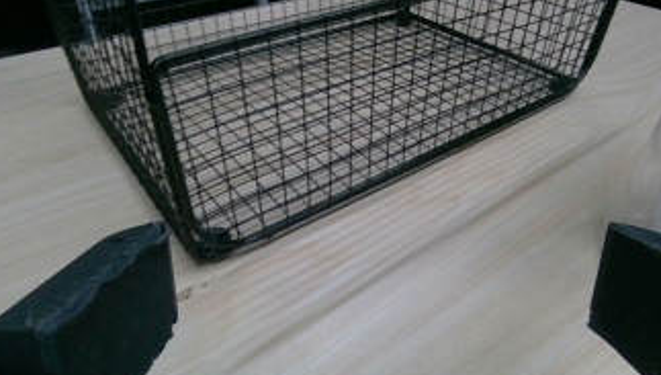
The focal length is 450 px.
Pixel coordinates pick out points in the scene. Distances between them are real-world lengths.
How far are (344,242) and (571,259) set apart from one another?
4.50 inches

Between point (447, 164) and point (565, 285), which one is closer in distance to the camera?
point (565, 285)

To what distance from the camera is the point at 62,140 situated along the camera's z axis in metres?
0.304

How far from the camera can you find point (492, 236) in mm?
230

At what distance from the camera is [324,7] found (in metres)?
0.515

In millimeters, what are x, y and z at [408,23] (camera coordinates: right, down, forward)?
(82, -171, 470)

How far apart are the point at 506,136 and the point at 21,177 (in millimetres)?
312

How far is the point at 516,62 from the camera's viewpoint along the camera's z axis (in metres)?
0.391

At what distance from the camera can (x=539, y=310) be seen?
193 mm

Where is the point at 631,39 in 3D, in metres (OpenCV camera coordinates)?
(0.302, -0.148, 0.440)

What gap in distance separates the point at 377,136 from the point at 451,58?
14.9 centimetres

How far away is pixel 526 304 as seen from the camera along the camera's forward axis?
19.6 centimetres

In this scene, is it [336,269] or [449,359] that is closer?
[449,359]

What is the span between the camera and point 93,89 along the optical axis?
0.297m

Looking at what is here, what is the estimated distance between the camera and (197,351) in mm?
180

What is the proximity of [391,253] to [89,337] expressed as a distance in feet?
0.567

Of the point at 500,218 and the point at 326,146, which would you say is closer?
the point at 500,218

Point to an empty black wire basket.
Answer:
[340, 95]
